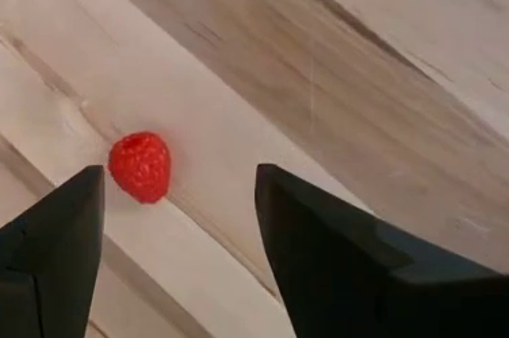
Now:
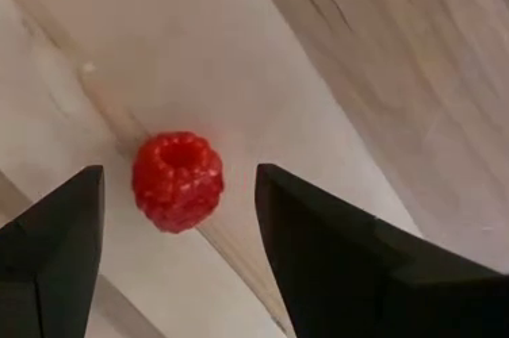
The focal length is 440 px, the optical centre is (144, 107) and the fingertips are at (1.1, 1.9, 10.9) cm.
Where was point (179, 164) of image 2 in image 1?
[133, 148]
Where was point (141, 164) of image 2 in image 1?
[113, 154]
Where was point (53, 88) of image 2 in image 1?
[69, 121]
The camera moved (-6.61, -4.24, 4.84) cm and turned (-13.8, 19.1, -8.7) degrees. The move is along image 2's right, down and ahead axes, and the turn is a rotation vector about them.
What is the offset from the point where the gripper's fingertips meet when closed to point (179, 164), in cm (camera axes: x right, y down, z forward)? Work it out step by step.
Match in image 1: (133, 148)
Lens distortion: small
Without the rotation = (133, 148) rotated by (13.8, -19.1, 8.7) degrees = (-20, 26)
Disparity in x = -20 - 179 = -199 px
Pixels from centre = -20 - 144 = -164 px
Depth = (focal length · move right - pixels from centre · move ahead) / disparity = (440 · (-6.61) - (-164) · 4.84) / (-199) = (-2908.4 - (-793.76)) / (-199) = -2114.64 / (-199) = 10.6 cm
Right of the camera = (x - centre x) · depth / focal length = (179 - 144) · 10.6 / 440 = 0.8 cm
Down from the camera = (y - centre y) · depth / focal length = (164 - 107) · 10.6 / 440 = 1.4 cm
Offset = (right, down, depth) - fingertips = (0.8, 1.4, 10.6) - (1.1, 1.9, 10.9) = (-0.3, -0.5, -0.3) cm
Is that point where the fingertips would close? yes
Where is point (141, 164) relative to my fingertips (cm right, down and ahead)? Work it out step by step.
Match in image 1: (113, 154)
Lens distortion: small
Without the rotation = (113, 154) rotated by (13.8, -19.1, 8.7) degrees = (-44, 29)
Disparity in x = -44 - 141 = -185 px
Pixels from centre = -44 - 144 = -188 px
Depth = (focal length · move right - pixels from centre · move ahead) / disparity = (440 · (-6.61) - (-188) · 4.84) / (-185) = (-2908.4 - (-909.92)) / (-185) = -1998.48 / (-185) = 10.8 cm
Right of the camera = (x - centre x) · depth / focal length = (141 - 144) · 10.8 / 440 = -0.1 cm
Down from the camera = (y - centre y) · depth / focal length = (164 - 107) · 10.8 / 440 = 1.4 cm
Offset = (right, down, depth) - fingertips = (-0.1, 1.4, 10.8) - (1.1, 1.9, 10.9) = (-1.2, -0.5, -0.1) cm
Is that point where the fingertips would close? yes
